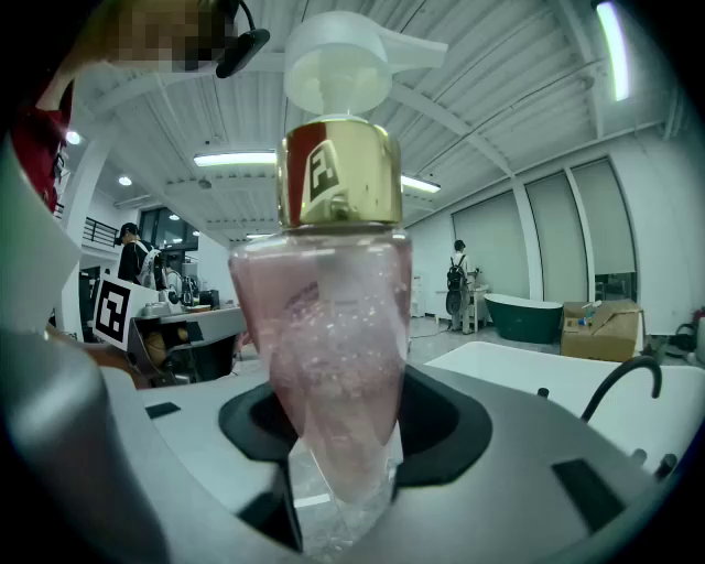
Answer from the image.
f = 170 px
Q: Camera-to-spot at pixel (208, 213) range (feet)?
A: 10.6
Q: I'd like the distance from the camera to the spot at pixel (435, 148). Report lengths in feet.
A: 6.6
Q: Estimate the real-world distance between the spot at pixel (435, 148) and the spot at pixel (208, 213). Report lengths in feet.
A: 16.6
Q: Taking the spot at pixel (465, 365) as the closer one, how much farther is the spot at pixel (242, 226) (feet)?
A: 10.9
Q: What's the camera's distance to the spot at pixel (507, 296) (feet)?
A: 7.7
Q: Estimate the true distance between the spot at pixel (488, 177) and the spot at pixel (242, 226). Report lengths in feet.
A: 20.3
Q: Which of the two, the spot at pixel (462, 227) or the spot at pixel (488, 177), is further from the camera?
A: spot at pixel (462, 227)
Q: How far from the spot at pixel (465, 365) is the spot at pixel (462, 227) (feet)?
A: 11.9
